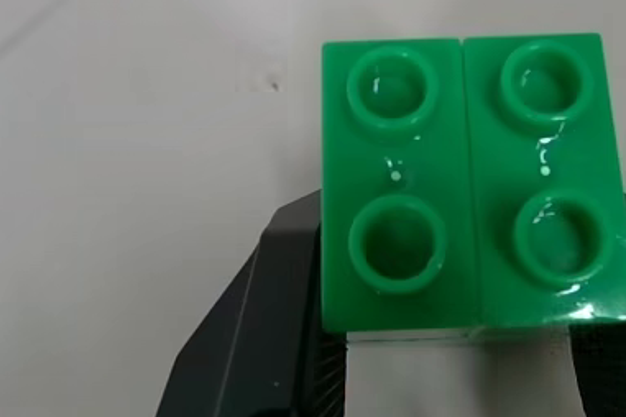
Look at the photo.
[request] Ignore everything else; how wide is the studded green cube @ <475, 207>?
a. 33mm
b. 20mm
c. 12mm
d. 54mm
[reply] a
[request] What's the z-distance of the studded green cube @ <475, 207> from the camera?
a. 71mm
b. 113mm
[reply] a
